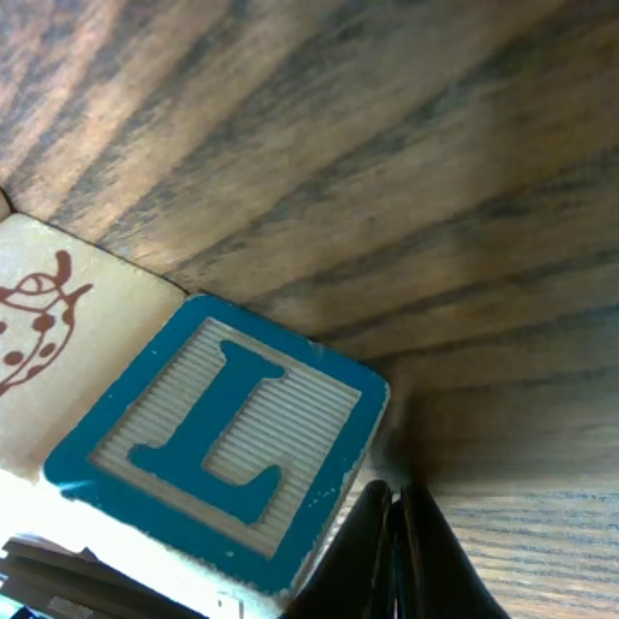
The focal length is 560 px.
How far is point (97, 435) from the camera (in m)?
0.063
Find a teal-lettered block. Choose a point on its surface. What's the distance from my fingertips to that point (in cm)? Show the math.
Where the fingertips would meet: at (392, 511), depth ~ 9.5 cm
Teal-lettered block: at (214, 449), depth ~ 6.6 cm
Forward = object depth - fingertip depth = 6.6 - 9.5 = -2.9 cm
Right of the fingertips ~ -2.1 cm
Down from the fingertips ~ -1.8 cm
Distance = sqrt(forward**2 + right**2 + down**2) = sqrt((-2.9)**2 + (-2.1)**2 + (-1.8)**2) = 4.0 cm
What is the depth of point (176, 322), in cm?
7.3
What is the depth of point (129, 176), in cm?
6.4
